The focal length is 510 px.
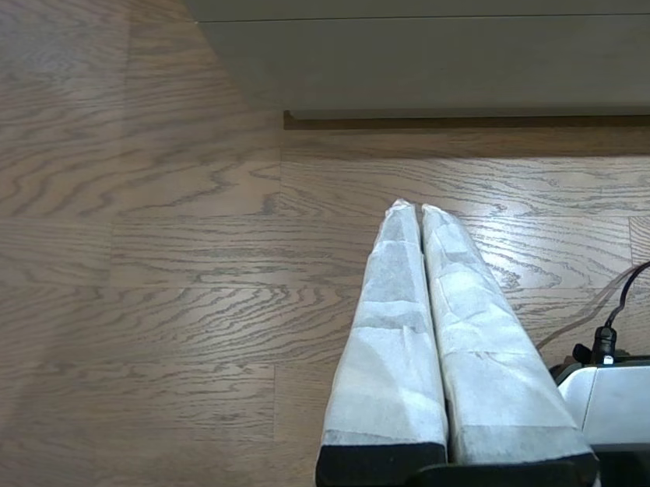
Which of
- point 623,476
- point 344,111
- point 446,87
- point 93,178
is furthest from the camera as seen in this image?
point 93,178

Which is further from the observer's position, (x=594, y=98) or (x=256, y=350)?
(x=256, y=350)

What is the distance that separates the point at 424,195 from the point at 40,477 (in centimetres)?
80.4

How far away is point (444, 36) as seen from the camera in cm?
61.8

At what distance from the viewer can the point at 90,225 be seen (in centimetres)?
96.0

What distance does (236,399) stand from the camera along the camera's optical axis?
879 millimetres

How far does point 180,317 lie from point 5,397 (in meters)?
0.329

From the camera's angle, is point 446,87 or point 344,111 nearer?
point 446,87

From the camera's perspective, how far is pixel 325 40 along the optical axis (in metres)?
0.641

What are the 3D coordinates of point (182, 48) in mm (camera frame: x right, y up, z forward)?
(-270, 373, 1003)

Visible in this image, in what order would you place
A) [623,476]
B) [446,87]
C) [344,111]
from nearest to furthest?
[623,476], [446,87], [344,111]

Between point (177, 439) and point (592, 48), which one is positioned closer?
point (592, 48)

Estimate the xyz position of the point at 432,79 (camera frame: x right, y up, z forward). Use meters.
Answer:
(0.157, 0.239, 0.732)

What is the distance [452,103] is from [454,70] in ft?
0.366

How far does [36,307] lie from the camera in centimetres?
94.5

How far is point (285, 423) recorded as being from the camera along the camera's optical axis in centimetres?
86.3

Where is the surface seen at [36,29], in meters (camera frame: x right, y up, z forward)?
(-0.556, 0.417, 1.044)

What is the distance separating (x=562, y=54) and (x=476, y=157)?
10.96 inches

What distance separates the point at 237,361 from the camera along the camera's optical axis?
88.9 centimetres

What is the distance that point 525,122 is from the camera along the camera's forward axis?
0.899 meters

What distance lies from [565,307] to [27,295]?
947mm

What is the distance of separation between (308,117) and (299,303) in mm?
334

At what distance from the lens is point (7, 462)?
90.5 cm
